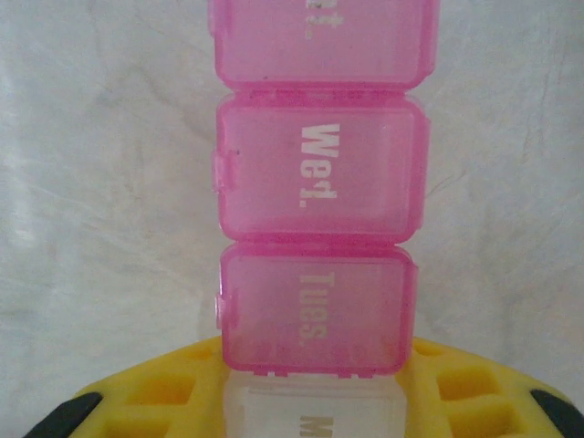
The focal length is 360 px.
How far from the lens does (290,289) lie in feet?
0.232

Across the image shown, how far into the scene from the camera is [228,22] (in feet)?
0.207

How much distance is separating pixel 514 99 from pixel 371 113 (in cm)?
8.5

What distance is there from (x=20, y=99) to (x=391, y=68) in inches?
3.98

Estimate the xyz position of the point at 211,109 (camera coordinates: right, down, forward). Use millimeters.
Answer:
(-23, -33, 109)

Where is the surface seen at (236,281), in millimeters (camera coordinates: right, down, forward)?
(-10, 12, 71)

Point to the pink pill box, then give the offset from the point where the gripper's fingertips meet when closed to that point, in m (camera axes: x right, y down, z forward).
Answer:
[319,172], offset (0.005, -0.044, -0.024)

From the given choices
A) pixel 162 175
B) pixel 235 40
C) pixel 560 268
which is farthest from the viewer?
pixel 560 268

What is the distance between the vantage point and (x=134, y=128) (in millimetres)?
107

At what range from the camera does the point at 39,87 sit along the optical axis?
10.0 centimetres

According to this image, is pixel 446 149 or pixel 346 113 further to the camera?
pixel 446 149

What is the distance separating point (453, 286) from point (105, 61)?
0.469ft

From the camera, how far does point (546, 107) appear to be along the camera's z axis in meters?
0.124

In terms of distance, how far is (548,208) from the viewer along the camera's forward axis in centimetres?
13.7

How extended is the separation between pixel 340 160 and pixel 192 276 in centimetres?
7.6

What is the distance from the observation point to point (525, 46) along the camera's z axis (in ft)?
0.383

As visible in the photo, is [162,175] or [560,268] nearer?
[162,175]

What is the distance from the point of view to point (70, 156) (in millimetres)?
107
